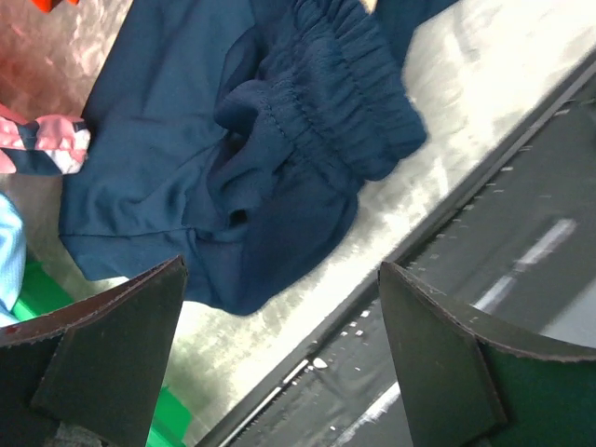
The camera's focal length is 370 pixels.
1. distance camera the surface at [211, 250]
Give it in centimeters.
27.3
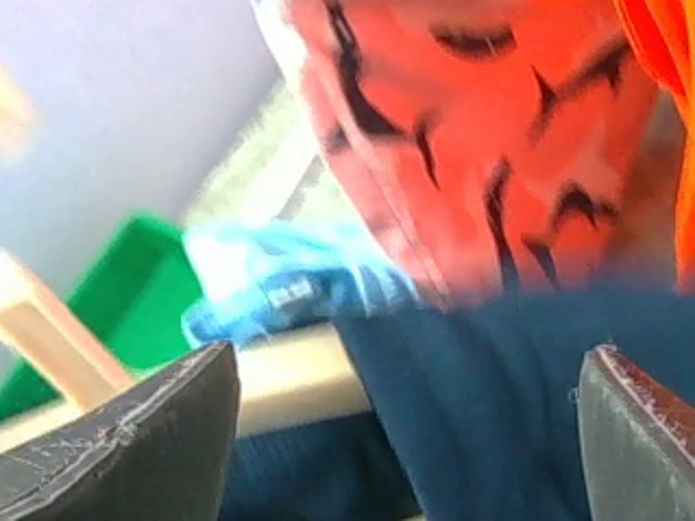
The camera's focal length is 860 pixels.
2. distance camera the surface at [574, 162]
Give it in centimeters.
58.5
